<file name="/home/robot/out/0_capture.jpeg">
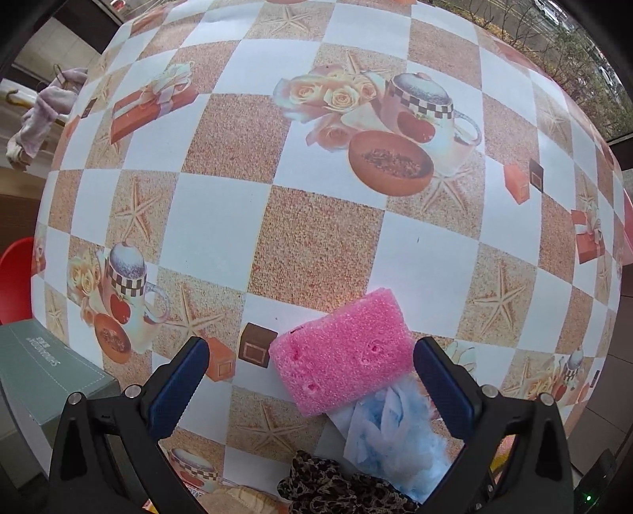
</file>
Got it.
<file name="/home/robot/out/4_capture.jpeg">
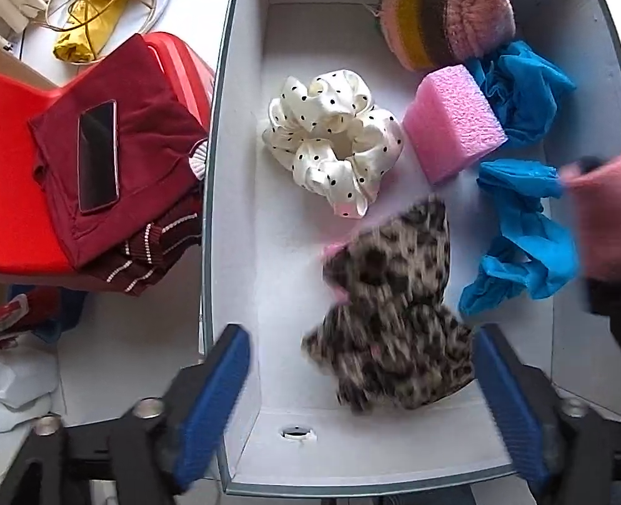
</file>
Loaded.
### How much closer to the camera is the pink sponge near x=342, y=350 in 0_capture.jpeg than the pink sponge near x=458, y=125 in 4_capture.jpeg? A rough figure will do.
5 centimeters.

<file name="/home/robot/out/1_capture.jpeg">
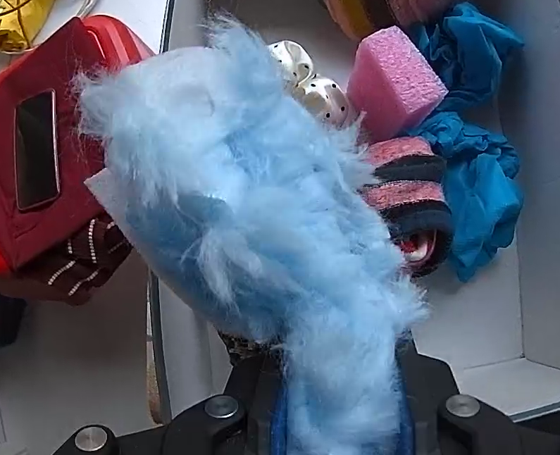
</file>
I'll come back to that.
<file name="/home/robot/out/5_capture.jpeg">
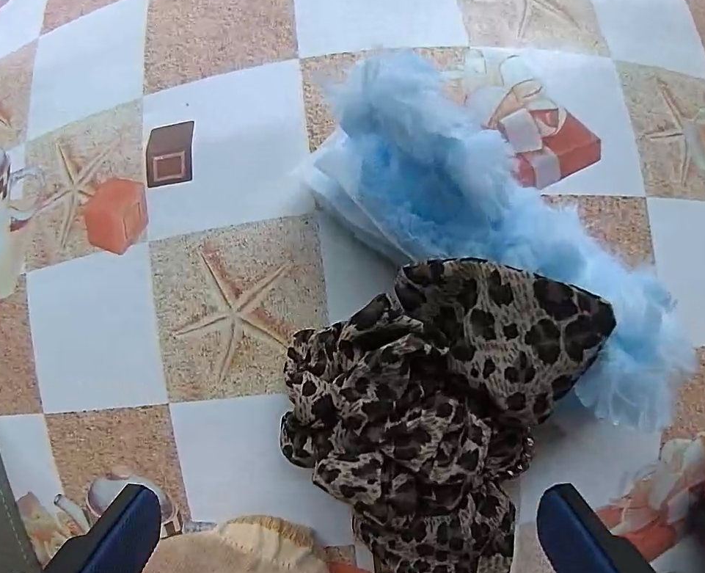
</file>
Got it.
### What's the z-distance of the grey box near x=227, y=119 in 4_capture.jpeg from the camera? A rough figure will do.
16 centimeters.

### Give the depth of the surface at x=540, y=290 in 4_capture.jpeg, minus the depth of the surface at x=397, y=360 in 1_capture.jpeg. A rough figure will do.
7 centimeters.

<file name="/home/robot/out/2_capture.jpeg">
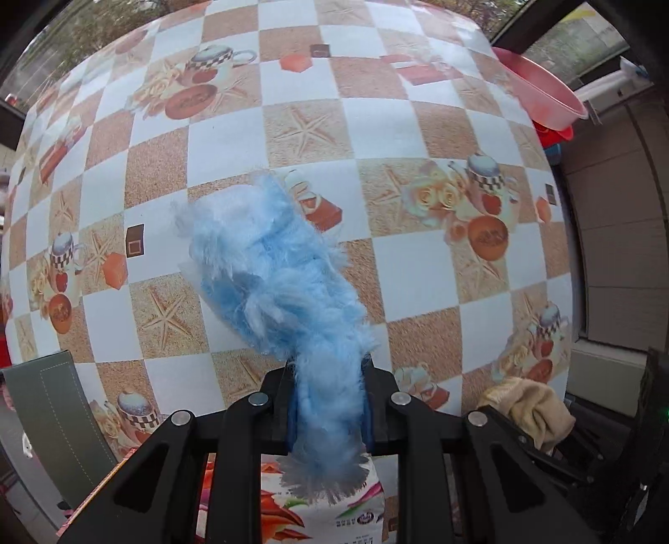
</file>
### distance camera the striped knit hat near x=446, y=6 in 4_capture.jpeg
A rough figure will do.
18 centimeters.

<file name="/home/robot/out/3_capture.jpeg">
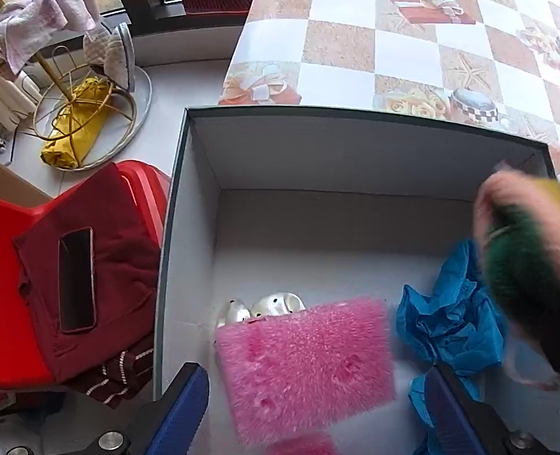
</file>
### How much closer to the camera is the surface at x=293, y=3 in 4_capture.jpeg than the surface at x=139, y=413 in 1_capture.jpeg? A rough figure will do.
55 centimeters.

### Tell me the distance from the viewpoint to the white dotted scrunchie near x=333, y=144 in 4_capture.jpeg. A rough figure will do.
20 centimeters.

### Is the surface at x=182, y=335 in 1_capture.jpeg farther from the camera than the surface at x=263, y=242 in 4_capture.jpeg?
No.

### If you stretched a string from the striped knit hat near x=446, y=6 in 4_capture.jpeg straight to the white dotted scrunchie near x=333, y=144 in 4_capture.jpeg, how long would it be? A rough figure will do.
11 centimeters.

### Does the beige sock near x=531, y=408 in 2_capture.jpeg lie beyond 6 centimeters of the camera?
Yes.

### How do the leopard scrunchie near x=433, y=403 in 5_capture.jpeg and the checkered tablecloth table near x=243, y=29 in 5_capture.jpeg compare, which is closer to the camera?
The leopard scrunchie.

